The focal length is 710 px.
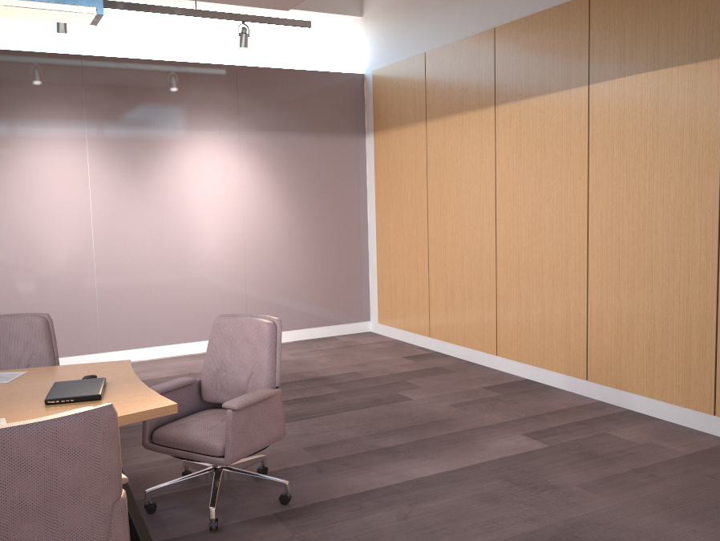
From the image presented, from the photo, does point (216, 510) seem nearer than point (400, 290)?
Yes

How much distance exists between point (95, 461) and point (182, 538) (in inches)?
51.3

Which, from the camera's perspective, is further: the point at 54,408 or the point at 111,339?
the point at 111,339

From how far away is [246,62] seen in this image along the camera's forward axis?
26.1ft

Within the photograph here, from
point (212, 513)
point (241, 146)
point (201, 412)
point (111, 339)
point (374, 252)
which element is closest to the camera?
point (212, 513)

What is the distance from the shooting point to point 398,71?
25.0 ft

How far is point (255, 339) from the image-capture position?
3844 mm

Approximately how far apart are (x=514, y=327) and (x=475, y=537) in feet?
10.4

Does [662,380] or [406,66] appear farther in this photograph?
[406,66]

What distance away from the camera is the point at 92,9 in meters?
3.05

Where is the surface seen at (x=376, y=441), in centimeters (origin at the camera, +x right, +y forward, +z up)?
(11, 465, -112)

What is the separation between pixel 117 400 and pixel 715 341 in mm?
3652

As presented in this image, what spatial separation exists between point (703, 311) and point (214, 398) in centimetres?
314

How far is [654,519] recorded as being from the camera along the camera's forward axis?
3.44 meters

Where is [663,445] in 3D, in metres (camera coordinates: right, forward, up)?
(1.89, 4.45, -1.09)

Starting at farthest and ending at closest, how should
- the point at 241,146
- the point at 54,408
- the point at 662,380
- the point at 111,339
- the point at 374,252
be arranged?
the point at 374,252
the point at 241,146
the point at 111,339
the point at 662,380
the point at 54,408

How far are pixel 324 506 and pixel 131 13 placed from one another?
18.9ft

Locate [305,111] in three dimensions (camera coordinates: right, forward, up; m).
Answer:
(-0.62, 7.97, 1.78)

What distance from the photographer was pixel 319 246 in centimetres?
819

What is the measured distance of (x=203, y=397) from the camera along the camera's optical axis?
3971 millimetres

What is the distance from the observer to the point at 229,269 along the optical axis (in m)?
7.69

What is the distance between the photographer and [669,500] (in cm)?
366

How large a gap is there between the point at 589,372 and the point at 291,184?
155 inches
